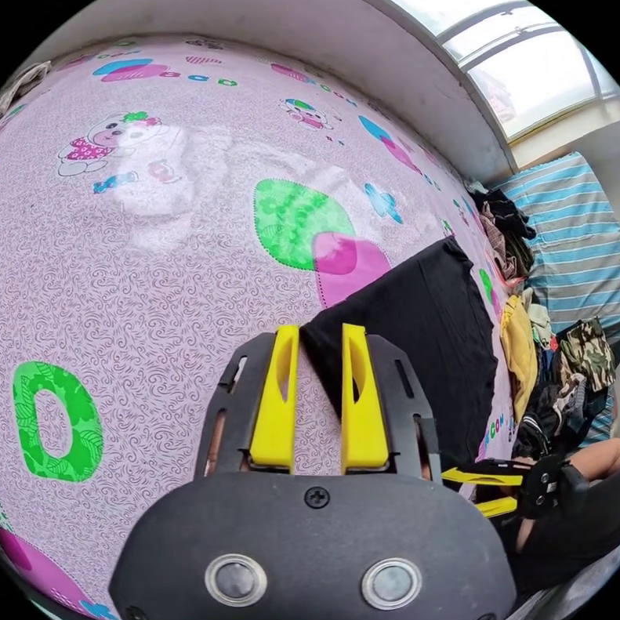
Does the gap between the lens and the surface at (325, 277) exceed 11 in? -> no
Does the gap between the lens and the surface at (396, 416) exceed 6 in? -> no
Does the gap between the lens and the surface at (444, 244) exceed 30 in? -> no
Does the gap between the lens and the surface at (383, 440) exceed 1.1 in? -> yes
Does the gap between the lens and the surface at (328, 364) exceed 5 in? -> yes
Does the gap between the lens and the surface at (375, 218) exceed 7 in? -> yes
